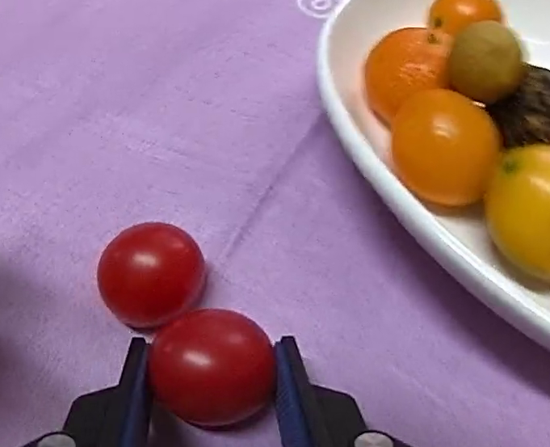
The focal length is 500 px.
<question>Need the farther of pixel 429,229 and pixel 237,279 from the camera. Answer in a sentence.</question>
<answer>The more distant is pixel 237,279.</answer>
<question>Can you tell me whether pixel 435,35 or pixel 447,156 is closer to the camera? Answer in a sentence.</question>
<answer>Pixel 447,156 is the nearer one.</answer>
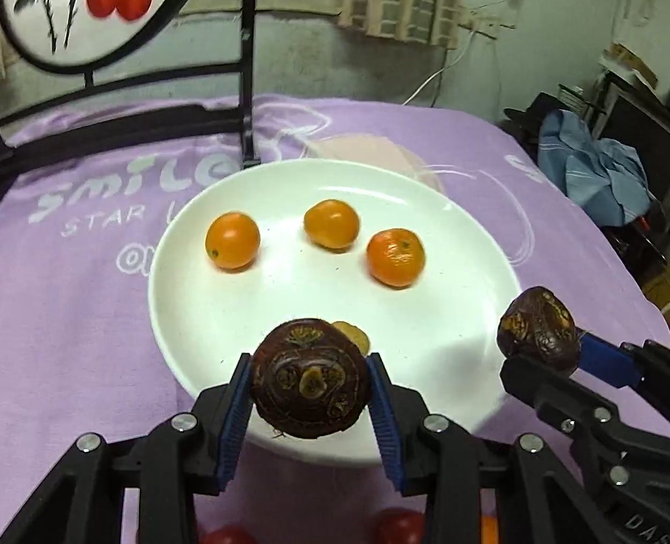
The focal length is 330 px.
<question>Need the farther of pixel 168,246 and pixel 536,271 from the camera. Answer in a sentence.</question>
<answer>The more distant is pixel 536,271.</answer>
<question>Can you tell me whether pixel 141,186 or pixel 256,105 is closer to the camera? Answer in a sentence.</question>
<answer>Pixel 141,186 is the nearer one.</answer>
